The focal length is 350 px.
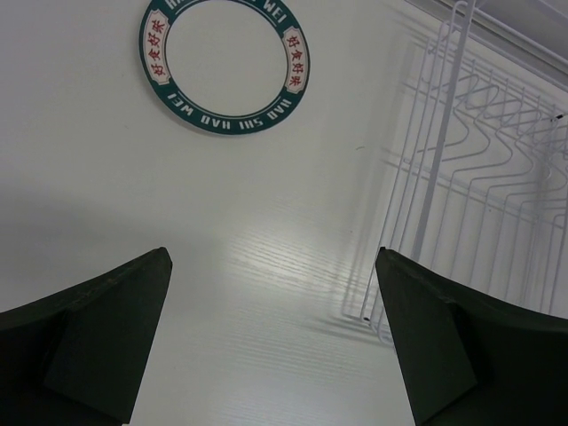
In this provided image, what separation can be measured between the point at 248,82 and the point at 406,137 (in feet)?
0.685

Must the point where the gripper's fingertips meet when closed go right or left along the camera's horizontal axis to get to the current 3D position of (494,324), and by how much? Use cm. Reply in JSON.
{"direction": "right", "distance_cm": 4.8}

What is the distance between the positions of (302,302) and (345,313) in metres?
0.055

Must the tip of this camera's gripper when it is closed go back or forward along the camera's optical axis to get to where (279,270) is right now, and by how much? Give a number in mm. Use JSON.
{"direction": "forward", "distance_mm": 231}

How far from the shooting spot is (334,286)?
0.398 m

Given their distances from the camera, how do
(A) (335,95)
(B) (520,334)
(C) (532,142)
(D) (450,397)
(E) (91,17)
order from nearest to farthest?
(B) (520,334)
(D) (450,397)
(E) (91,17)
(A) (335,95)
(C) (532,142)

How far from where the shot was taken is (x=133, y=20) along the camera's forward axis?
0.355 meters

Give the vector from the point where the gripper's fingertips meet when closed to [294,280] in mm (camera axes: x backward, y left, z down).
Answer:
(-235, -14, 56)

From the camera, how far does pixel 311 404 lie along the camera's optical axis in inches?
14.88

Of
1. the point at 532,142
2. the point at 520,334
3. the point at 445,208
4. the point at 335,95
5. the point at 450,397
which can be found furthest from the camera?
the point at 532,142

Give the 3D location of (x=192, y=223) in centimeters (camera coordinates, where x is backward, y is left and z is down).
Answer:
(-35.8, 9.8, 1.0)

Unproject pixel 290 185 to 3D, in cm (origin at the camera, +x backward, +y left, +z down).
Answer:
(-39.3, -0.4, -3.2)

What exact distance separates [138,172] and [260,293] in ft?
0.580

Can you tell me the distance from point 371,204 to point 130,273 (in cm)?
34.5

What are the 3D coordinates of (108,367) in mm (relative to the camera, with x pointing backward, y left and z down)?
(-99, 51, 44)

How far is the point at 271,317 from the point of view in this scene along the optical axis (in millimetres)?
374

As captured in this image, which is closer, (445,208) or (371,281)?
(371,281)

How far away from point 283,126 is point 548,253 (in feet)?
1.390

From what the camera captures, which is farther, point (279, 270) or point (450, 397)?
point (279, 270)

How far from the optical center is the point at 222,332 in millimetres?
358

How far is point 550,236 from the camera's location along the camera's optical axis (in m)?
0.501

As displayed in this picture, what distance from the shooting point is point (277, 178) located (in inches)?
15.30

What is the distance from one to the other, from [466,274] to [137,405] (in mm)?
410

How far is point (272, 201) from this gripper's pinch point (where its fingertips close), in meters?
0.238

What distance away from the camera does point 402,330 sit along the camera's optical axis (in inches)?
4.74

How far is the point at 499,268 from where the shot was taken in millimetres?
469

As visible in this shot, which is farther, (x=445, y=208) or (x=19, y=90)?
(x=445, y=208)
